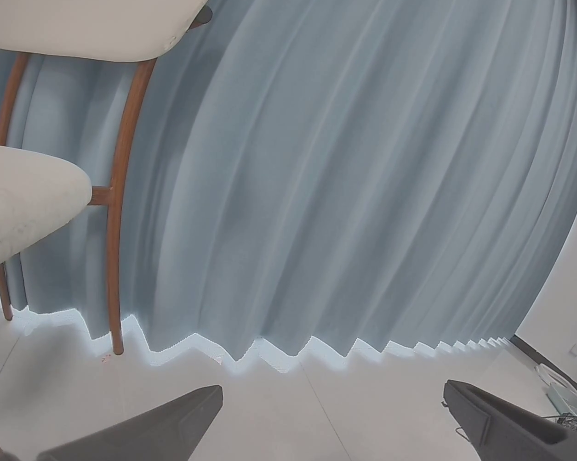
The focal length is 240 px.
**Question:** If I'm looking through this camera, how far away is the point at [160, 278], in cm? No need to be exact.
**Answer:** 46 cm

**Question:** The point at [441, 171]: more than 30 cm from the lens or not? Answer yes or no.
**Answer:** yes

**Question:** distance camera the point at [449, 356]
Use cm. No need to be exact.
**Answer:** 95 cm

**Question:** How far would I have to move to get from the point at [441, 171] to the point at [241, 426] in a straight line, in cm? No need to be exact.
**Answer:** 82 cm

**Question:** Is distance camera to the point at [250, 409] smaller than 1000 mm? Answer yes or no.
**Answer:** yes

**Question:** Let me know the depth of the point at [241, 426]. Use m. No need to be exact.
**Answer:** 0.41 m

